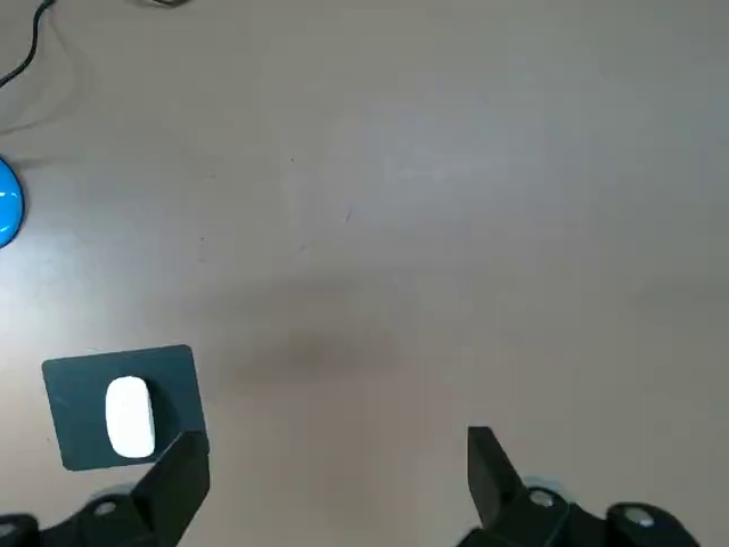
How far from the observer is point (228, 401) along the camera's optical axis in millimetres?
604

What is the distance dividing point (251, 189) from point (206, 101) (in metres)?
0.120

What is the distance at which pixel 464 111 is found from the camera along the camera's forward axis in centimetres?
54.8

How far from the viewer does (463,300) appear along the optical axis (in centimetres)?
58.3

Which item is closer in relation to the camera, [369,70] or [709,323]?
[369,70]

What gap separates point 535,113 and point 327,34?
0.905 ft

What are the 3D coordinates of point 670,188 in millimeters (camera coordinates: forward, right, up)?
(560, 390, 111)

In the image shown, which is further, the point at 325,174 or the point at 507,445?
the point at 507,445

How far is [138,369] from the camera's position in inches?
23.41

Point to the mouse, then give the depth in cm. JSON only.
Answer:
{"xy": [129, 417], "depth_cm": 57.7}

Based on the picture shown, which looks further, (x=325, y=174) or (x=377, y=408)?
(x=377, y=408)

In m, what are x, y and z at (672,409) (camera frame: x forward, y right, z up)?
(0.602, 0.422, -0.185)

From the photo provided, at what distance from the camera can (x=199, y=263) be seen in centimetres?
57.8

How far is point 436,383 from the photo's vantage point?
0.599m

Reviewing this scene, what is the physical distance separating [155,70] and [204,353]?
367 millimetres

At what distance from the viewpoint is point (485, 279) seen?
57.9 centimetres

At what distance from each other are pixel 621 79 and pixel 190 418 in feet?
2.341

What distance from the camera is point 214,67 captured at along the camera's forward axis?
54.3 centimetres
